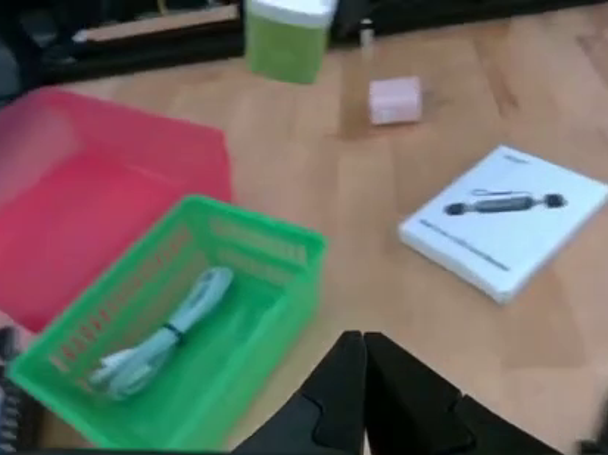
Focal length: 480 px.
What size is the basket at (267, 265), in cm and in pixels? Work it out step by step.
Physical size ≈ 15.1 cm
Edges: (90, 439), (266, 216)
Size in pixels = sqrt((266 - 90)^2 + (439 - 216)^2) = 284 px
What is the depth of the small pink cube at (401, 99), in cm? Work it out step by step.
Physical size ≈ 4.3 cm
Edges: (370, 103), (420, 98)
Size in pixels = sqrt((420 - 370)^2 + (103 - 98)^2) = 50 px
Depth = focal length * physical size / size in pixels = 480 * 4.3 / 50 = 41.3 cm
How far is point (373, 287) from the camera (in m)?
0.31
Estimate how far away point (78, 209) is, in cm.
43.0
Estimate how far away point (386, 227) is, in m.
0.35
